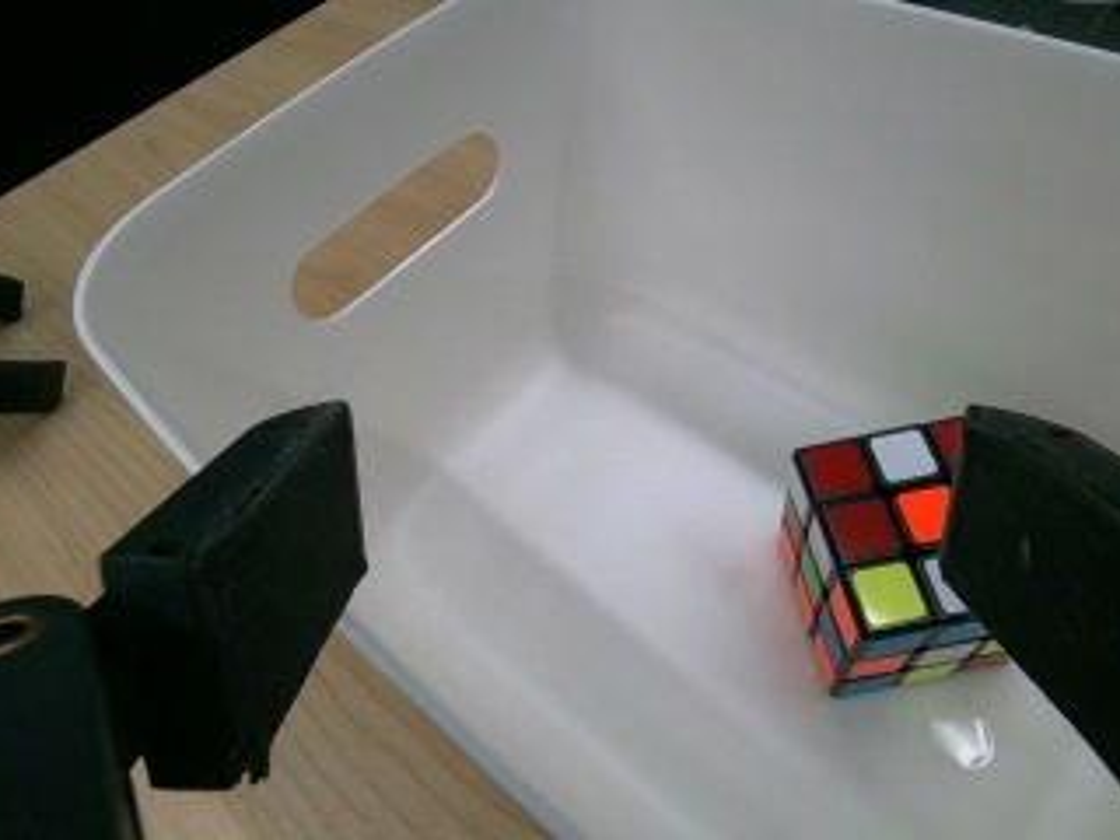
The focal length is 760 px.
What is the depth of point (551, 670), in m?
0.246
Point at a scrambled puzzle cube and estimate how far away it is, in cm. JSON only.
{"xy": [897, 635], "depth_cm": 18.5}
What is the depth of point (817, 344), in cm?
27.5
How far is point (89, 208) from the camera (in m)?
0.443
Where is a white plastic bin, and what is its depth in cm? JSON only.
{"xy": [852, 218], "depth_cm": 23.0}
